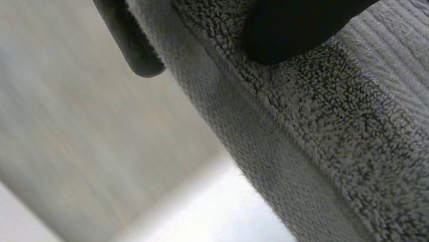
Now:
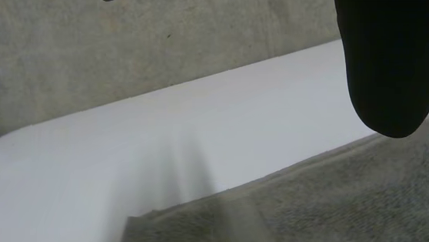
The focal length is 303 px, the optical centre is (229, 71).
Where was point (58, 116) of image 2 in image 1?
[151, 232]
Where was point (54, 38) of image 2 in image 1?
[121, 159]
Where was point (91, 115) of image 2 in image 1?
[184, 221]
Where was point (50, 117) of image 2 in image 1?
[144, 236]
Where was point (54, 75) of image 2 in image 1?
[134, 194]
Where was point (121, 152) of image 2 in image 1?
out of view
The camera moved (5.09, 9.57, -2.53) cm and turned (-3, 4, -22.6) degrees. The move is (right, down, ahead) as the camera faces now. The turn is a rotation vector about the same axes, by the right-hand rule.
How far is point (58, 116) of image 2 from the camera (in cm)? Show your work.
In image 1: (151, 232)
Lens distortion: small
Without the rotation = (151, 232) rotated by (3, -4, 22.6) degrees = (77, 170)
Disparity in y = 170 - 116 = 54 px
Pixels from centre = 170 - 71 = 99 px
Depth = (focal length × move down - pixels from centre × move ahead) / disparity = (303 × 9.57 - 99 × (-2.53)) / 54 = (2899.71 - (-250.47)) / 54 = 3150.18 / 54 = 58.3 cm
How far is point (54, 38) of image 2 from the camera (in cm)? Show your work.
In image 1: (121, 159)
Lens distortion: small
Without the rotation = (121, 159) rotated by (3, -4, 22.6) degrees = (75, 92)
Disparity in y = 92 - 38 = 54 px
Pixels from centre = 92 - 71 = 21 px
Depth = (focal length × move down - pixels from centre × move ahead) / disparity = (303 × 9.57 - 21 × (-2.53)) / 54 = (2899.71 - (-53.13)) / 54 = 2952.84 / 54 = 54.7 cm
